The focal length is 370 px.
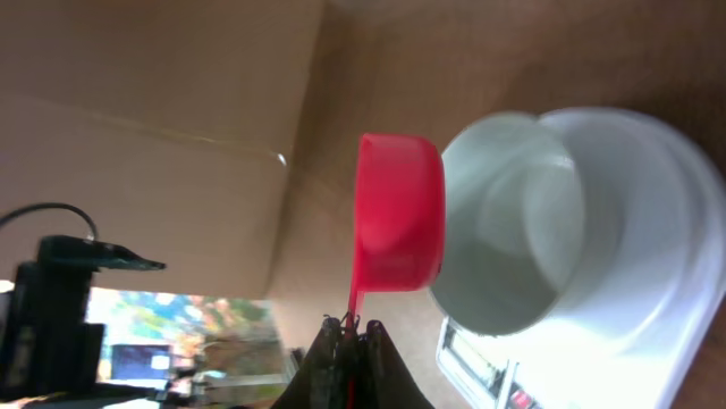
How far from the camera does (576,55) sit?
262 mm

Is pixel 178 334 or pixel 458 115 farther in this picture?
pixel 178 334

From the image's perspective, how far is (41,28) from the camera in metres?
0.748

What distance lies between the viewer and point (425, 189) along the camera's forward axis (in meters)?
0.110

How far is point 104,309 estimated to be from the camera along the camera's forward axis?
233.0 cm

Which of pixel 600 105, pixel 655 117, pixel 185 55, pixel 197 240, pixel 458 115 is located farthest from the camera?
pixel 197 240

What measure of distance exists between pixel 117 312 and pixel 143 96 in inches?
82.69

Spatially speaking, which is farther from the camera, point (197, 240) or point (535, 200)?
point (197, 240)

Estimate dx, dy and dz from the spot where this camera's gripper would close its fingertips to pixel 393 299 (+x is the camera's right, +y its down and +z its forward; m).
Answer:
(0.039, 0.077, 0.337)

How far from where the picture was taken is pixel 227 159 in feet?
3.047

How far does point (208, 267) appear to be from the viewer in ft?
3.196

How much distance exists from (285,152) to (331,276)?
46.6cm

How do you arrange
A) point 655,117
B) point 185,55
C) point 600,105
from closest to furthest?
point 655,117 → point 600,105 → point 185,55

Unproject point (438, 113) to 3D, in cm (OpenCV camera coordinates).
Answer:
(8.7, -10.0, 40.7)

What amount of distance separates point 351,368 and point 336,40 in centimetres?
80.3

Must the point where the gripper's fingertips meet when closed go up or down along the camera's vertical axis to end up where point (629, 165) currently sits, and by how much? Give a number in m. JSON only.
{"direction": "up", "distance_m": 0.054}

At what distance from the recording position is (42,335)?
10.77 inches

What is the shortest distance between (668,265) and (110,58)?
995 millimetres

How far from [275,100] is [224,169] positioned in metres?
0.218

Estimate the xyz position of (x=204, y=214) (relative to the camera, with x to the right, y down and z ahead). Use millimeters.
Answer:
(-397, 26, 940)

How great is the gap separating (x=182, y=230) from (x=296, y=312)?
401 mm

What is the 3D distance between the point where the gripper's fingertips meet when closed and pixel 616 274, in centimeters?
15.1

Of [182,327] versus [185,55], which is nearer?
[185,55]

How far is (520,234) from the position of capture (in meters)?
0.230

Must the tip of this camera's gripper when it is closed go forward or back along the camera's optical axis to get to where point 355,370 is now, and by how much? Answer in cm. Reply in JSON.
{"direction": "back", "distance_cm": 1.9}

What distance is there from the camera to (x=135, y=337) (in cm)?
241.9

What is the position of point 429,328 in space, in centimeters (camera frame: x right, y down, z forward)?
(6.9, 12.4, 36.5)
